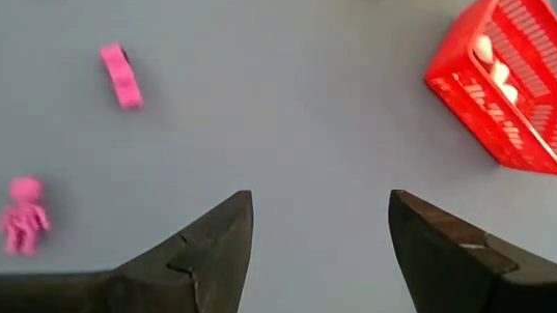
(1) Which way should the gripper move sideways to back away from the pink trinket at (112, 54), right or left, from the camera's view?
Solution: Right.
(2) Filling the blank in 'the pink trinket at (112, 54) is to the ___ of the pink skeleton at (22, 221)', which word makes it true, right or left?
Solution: Right.
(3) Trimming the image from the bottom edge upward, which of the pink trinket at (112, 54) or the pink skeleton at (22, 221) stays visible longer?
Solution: The pink trinket.
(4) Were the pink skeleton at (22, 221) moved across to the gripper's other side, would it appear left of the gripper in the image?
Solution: No.
